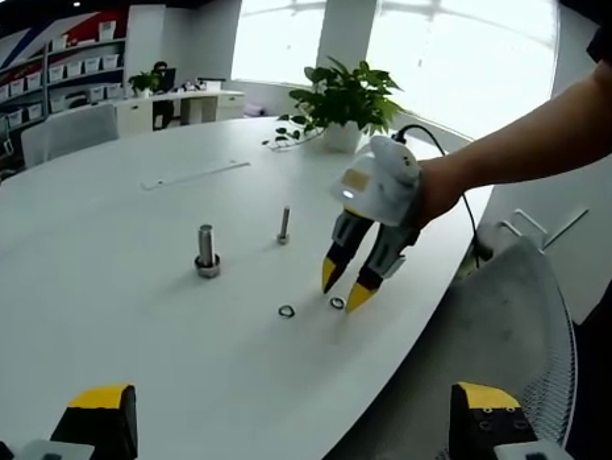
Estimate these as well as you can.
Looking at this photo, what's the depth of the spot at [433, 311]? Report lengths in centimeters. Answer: The spot at [433, 311] sits about 35.7 centimeters away.
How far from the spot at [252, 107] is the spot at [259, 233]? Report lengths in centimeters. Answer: They're about 352.1 centimeters apart.
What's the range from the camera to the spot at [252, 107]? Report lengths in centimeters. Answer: 347.7 centimeters from the camera.
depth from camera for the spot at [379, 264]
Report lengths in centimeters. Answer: 29.0 centimeters.
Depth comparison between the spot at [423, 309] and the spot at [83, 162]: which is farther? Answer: Probably the spot at [83, 162].
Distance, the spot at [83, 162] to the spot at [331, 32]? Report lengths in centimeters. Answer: About 293.7 centimeters, straight-line.
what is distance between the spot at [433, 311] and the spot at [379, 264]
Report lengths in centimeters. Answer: Around 14.6 centimeters, point to point.
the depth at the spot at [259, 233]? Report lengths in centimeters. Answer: 44.7 centimeters from the camera.
